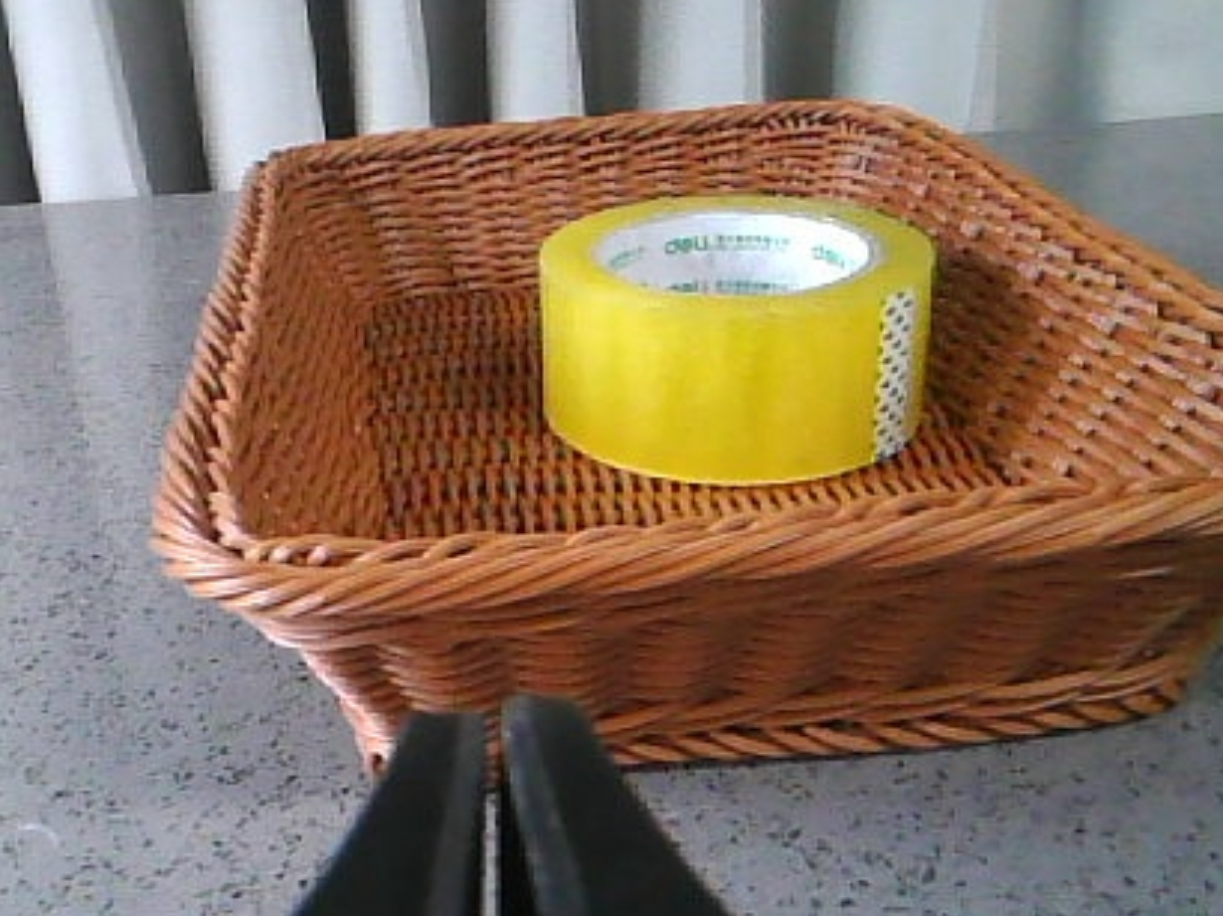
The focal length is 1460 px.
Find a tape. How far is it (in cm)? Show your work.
Location: (729, 335)
Opposite edges: (544, 338), (926, 338)
Size in the image = 926 - 544 = 382 px
Physical size ≈ 10.7 cm
Depth = focal length · physical size / size in the image = 1460 · 10.7 / 382 = 40.9 cm
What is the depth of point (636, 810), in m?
0.091
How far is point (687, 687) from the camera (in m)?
0.289
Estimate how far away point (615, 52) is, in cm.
77.9
